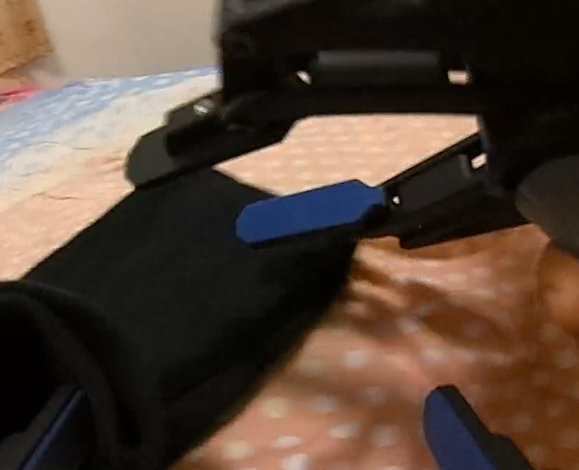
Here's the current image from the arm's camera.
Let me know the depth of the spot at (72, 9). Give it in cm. 172.4 cm
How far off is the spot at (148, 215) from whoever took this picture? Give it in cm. 27.5 cm
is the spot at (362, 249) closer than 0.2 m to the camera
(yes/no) no
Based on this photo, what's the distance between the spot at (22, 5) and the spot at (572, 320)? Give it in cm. 212.0 cm
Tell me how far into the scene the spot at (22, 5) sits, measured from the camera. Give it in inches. 58.6 in
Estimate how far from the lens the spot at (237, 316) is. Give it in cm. 20.7 cm
